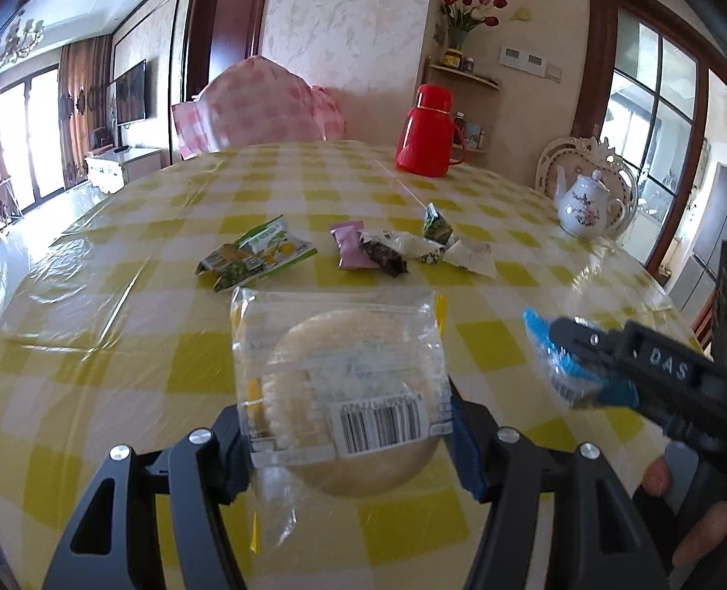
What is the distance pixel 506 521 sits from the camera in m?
0.045

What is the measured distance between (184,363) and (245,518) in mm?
114

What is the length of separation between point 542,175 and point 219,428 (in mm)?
1552

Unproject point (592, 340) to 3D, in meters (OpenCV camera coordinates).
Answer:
(0.128, 0.024, 0.128)

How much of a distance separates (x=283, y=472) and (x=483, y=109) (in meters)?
1.619

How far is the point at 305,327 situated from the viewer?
90 mm

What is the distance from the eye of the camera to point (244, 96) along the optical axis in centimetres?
94.5

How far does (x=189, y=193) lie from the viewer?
42.5 centimetres

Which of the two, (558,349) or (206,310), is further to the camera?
(206,310)

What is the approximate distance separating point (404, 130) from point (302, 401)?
0.740m

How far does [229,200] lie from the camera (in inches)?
16.03

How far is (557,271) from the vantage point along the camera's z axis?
0.385 meters

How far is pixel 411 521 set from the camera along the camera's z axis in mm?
120

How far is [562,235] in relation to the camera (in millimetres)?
536

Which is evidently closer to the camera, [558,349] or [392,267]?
[558,349]

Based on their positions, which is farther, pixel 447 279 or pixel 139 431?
pixel 447 279

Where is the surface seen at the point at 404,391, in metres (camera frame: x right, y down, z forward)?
(0.013, 0.029, 0.087)

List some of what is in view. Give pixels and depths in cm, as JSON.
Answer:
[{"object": "red thermos", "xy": [430, 130], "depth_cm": 61.5}, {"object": "pink checked cover", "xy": [260, 107], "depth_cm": 99.4}, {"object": "white floral teapot", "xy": [584, 208], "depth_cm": 50.1}, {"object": "pink packet", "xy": [351, 244], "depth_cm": 29.3}, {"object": "round pale cake", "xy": [340, 368], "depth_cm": 8.5}, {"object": "dark wrapper", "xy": [385, 256], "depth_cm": 28.4}]
